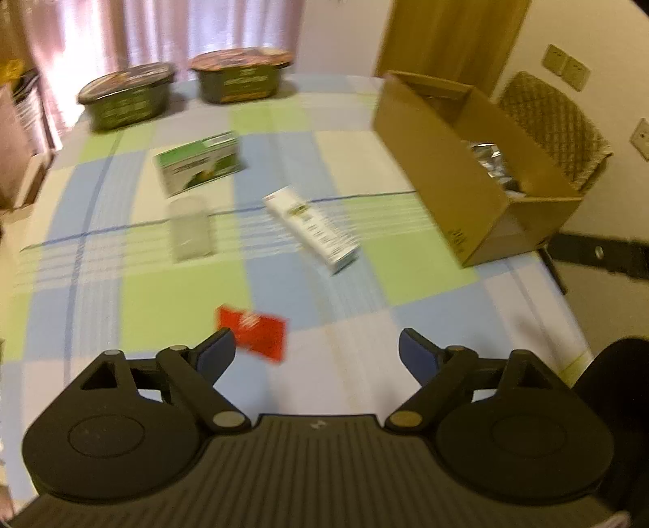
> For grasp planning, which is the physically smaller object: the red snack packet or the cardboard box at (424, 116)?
red snack packet
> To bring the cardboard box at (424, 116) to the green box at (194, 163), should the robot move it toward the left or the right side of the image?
left
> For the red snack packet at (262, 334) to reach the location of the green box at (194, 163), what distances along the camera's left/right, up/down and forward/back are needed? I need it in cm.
left 11.1; up 19.6; forward 8.8
